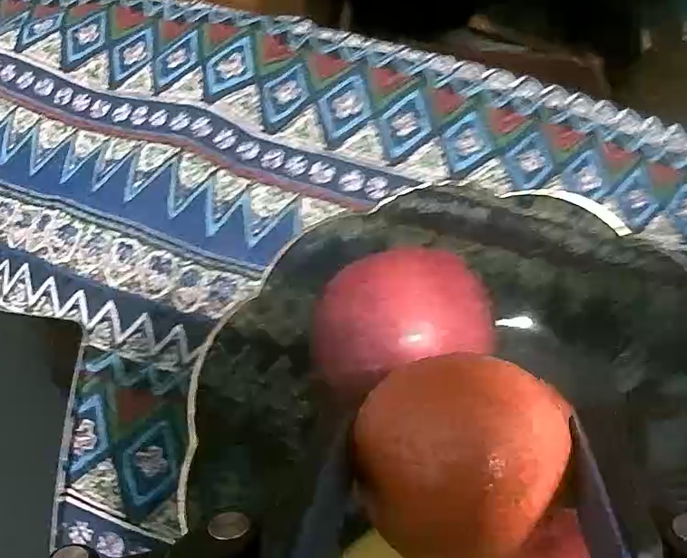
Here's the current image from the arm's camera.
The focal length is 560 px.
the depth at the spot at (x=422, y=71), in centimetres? 30.7 cm
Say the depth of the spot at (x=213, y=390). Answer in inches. 9.5 in
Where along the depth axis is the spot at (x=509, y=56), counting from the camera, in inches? 27.6 in
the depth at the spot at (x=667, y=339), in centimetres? 22.2 cm
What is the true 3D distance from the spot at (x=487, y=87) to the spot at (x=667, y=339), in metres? 0.179 m
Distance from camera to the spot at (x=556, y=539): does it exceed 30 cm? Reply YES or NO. NO
